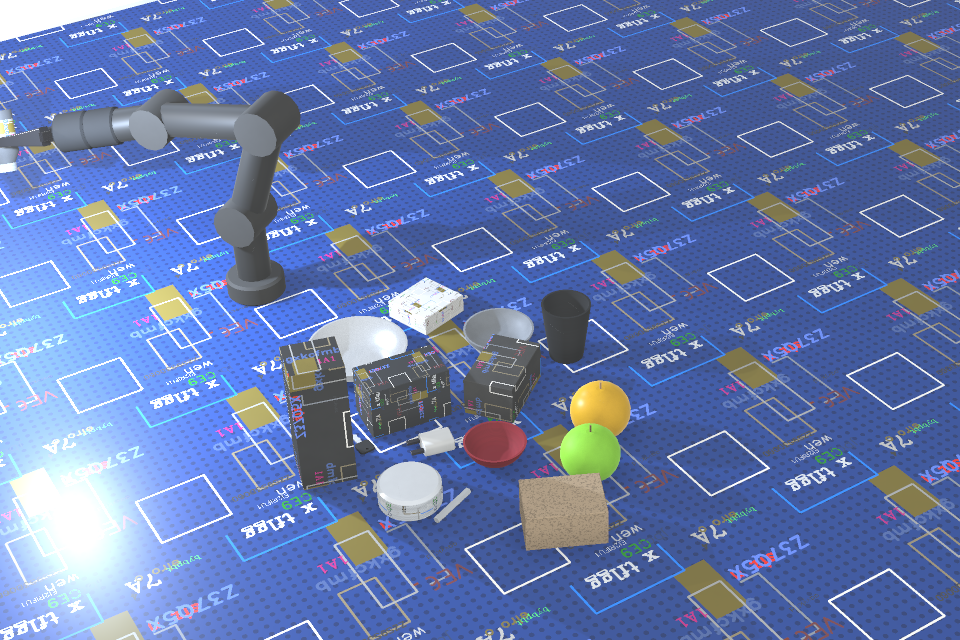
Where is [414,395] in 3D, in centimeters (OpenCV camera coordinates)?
(-9.0, 10.4, 211.1)

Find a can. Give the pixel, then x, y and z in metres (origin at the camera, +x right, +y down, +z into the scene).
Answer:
(409,491), at (-0.091, 0.221, 1.980)

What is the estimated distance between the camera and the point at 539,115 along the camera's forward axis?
2.87 m

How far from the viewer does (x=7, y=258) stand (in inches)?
99.84

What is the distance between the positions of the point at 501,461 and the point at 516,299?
0.42 meters

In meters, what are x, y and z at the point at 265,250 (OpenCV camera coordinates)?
(-0.331, -0.107, 2.373)

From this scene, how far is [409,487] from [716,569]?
0.40 meters

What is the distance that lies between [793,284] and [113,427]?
41.22 inches

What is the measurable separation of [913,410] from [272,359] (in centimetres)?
92.2

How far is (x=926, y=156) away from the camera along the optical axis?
105.95 inches

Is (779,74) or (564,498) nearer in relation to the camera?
(564,498)

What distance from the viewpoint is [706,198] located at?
8.547 feet

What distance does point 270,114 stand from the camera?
2.19 m

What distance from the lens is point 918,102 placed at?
9.360ft

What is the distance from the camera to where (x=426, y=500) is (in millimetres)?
1970

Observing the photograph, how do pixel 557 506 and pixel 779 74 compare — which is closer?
pixel 557 506

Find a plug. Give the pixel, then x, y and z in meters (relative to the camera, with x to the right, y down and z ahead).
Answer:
[433,442], at (-0.063, 0.166, 2.081)

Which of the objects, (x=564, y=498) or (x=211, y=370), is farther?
(x=211, y=370)

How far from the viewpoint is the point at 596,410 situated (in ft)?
6.74
